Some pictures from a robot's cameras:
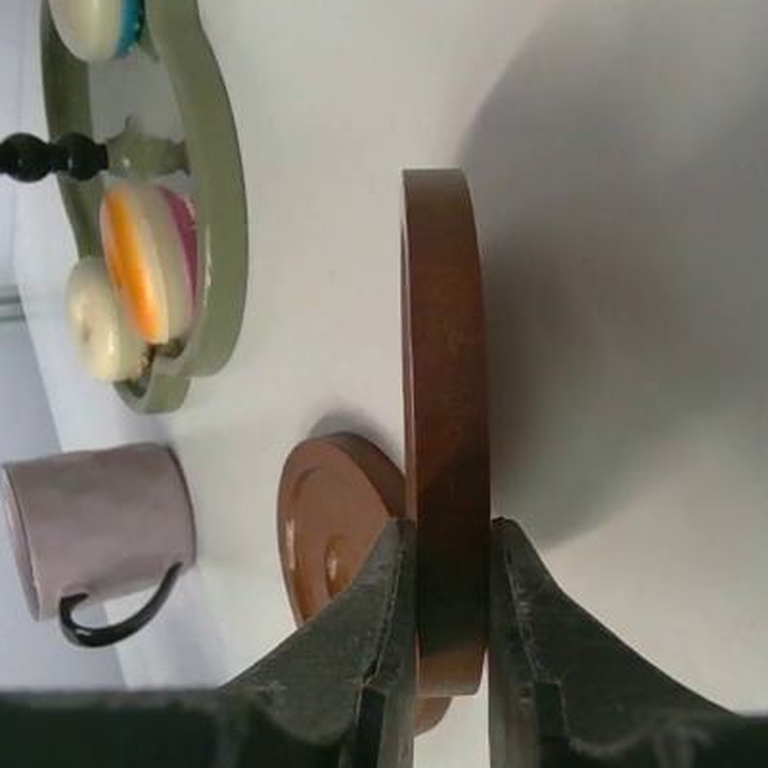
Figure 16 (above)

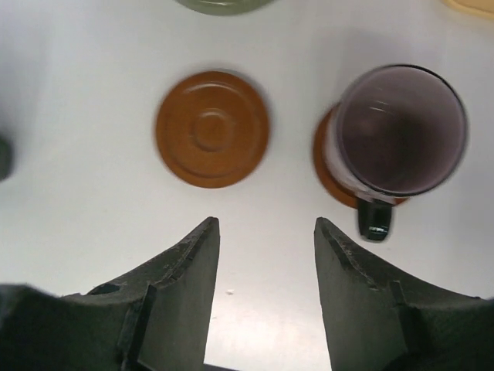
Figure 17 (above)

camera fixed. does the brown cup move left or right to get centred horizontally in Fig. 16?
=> right
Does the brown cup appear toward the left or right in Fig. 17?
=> right
